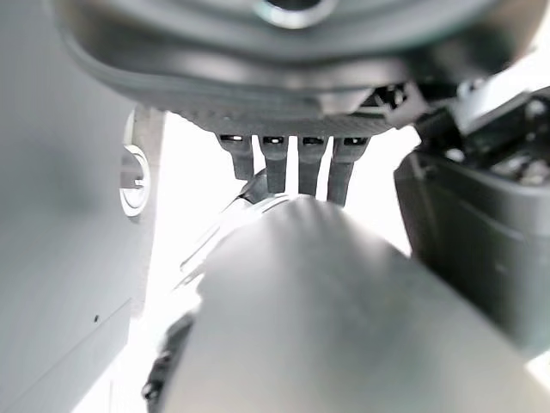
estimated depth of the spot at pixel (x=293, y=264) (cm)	8.6
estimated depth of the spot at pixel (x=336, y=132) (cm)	8.1
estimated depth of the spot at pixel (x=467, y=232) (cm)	6.1
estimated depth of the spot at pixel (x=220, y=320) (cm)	7.2
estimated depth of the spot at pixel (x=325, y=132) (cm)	8.2
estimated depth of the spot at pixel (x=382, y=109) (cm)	6.3
